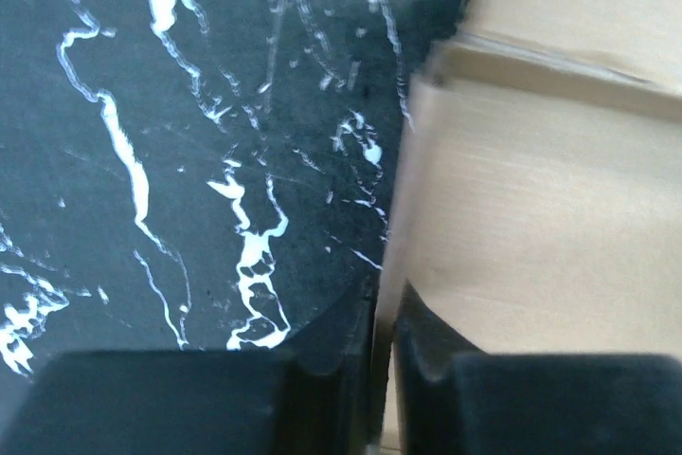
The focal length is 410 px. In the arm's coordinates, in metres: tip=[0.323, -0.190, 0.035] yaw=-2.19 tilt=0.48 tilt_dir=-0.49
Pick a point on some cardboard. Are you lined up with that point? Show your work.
Cardboard: pixel (601, 234)
Spot straight below the gripper: (385, 260)
Error right in the picture ~ 0.080 m
Error up in the picture ~ 0.015 m
Picture right, in the arm's axes = (cos(yaw), sin(yaw)) = (cos(-2.19), sin(-2.19)) = (-0.580, -0.814)
Picture up, in the arm's axes = (-sin(yaw), cos(yaw)) = (0.814, -0.580)
Move = error right * picture right + error up * picture up = 0.080 * (-0.580, -0.814) + 0.015 * (0.814, -0.580) = (-0.034, -0.074) m
Target = tip + move = (0.323, -0.190) + (-0.034, -0.074) = (0.289, -0.264) m
Distance to move = sqrt((-0.034)**2 + (-0.074)**2) = 0.081 m
Lined up (within 0.02 m)? 0.081 >= 0.02, so no
